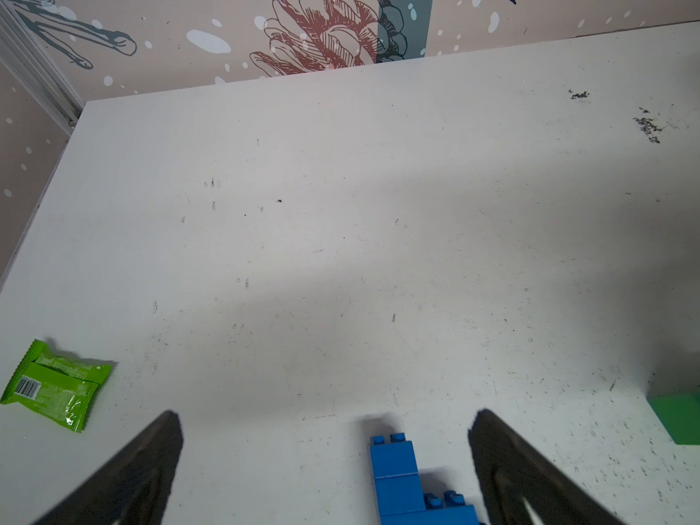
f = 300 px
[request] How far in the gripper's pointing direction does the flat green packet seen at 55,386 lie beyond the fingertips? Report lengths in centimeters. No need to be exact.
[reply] 13 centimeters
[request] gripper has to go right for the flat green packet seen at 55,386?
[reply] no
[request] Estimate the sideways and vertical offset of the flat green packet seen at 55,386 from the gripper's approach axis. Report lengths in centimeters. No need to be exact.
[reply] 24 centimeters to the left, 13 centimeters down
